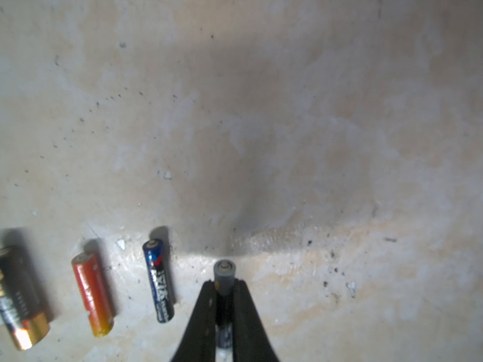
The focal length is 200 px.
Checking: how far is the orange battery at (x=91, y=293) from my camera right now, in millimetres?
102
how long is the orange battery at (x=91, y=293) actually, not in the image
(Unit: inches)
1.7
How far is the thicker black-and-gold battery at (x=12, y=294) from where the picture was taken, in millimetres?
97
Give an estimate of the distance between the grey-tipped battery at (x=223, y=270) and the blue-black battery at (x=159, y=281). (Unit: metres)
0.039
